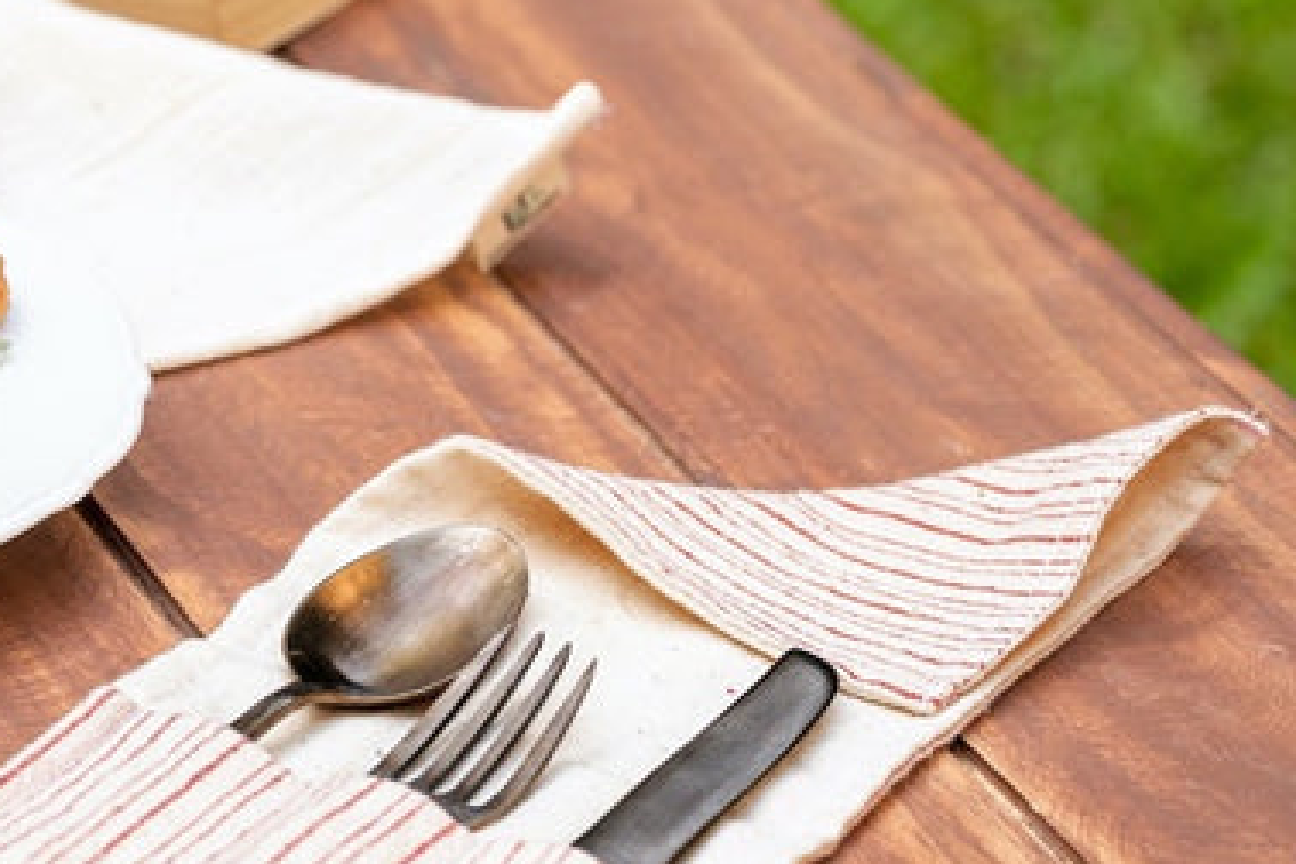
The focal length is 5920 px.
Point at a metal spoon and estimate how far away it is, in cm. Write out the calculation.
Position in the image: (396, 622)
Edges: (234, 718), (519, 550)
Size in the image = sqrt((519 - 234)**2 + (718 - 550)**2) = 331 px
True size ~ 6.1 cm
Distance = focal length * true size / size in the image = 5920 * 6.1 / 331 = 109.1 cm
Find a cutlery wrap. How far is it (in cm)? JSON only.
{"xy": [378, 862], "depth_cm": 102.2}
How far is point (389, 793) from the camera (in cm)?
104.3
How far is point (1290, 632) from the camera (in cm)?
114.7
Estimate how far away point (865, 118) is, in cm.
138.4
